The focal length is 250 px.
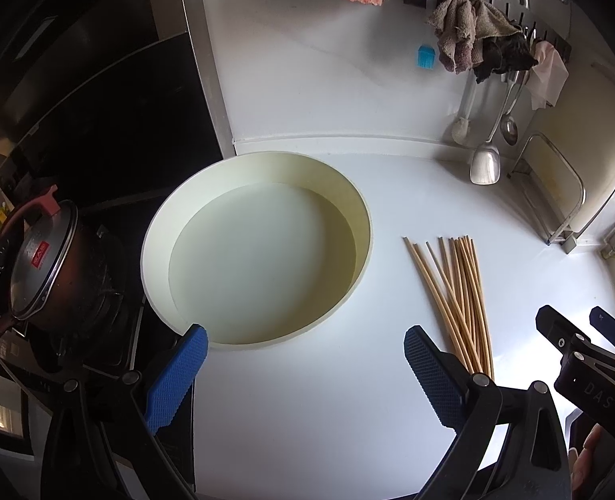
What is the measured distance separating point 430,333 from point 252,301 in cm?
22.3

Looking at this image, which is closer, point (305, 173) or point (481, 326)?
point (481, 326)

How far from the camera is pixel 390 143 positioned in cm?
44.6

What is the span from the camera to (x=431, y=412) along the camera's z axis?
0.212m

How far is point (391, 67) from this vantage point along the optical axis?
31.7 cm

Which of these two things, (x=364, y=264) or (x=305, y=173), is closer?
(x=364, y=264)

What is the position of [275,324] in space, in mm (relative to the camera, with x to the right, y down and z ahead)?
(-34, 79, 253)

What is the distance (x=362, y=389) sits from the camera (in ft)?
0.777

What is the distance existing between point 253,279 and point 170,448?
245mm

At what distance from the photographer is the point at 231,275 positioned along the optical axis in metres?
0.289

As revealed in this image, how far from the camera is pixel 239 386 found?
0.794ft

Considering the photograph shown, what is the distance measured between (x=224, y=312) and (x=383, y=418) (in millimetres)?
219

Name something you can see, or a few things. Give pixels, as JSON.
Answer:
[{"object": "dark lidded pot", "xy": [46, 267]}]

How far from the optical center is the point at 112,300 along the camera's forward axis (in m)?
0.277

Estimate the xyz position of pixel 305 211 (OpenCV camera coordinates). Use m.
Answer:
(-0.003, -0.054, 0.344)

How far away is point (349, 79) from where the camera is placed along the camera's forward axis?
0.343 m

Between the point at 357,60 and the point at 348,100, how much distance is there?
8.2 cm

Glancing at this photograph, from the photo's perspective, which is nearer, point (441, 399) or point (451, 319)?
point (441, 399)
